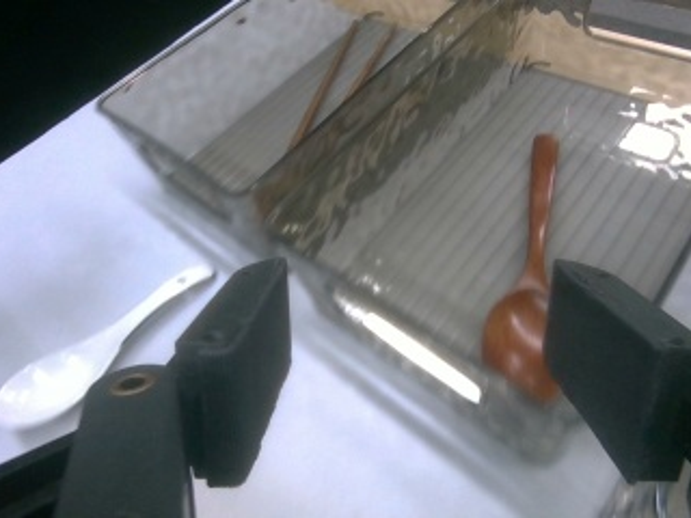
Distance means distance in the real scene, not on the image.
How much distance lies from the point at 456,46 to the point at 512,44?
0.07 meters

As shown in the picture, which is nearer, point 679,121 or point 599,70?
point 679,121

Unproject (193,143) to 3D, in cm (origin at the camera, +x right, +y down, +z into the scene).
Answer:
(-11.8, -9.0, 37.3)

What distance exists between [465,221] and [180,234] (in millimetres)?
195

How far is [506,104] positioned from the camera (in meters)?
0.33

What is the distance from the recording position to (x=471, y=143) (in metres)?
0.32

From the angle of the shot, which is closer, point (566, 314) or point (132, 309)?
point (566, 314)

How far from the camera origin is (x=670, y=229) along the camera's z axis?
251 mm

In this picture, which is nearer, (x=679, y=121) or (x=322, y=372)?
(x=322, y=372)

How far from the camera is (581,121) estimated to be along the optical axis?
307mm

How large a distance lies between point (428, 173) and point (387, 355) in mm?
130

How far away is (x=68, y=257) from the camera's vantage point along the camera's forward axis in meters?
0.35

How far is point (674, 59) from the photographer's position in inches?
11.20

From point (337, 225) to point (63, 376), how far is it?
0.588ft

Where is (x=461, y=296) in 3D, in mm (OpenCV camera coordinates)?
(64, 21, 257)

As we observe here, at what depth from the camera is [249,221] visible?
0.25 metres

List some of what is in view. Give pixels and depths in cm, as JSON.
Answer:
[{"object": "brown wooden spoon", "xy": [530, 314], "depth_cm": 22.0}]

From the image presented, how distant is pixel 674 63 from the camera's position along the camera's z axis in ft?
0.94
